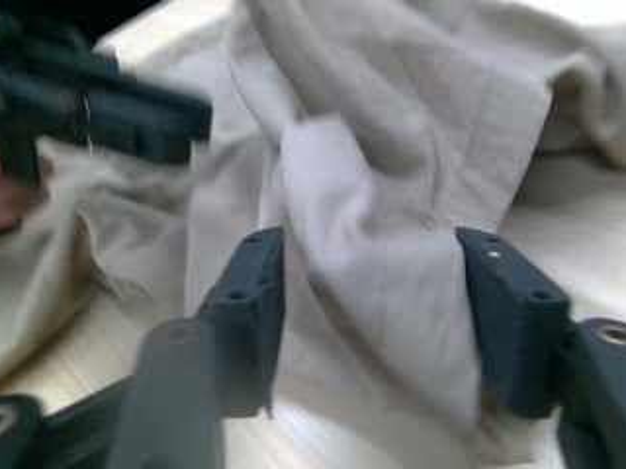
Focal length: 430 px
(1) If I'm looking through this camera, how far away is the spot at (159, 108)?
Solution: It's roughly 7.4in from the lens.
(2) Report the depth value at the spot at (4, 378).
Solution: I'd say 9.0in.
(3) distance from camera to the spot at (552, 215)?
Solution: The camera is 7.8in from the spot at (552, 215).
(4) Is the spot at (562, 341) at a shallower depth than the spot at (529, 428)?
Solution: Yes.
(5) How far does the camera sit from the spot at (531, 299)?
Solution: I'd estimate 2.7in.
